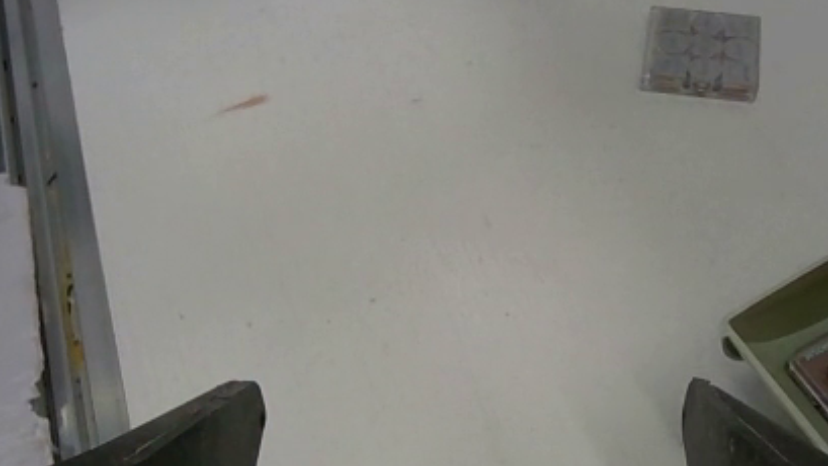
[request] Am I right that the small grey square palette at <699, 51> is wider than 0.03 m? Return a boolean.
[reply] true
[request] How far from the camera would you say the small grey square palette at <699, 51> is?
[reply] Looks like 48.9 cm.
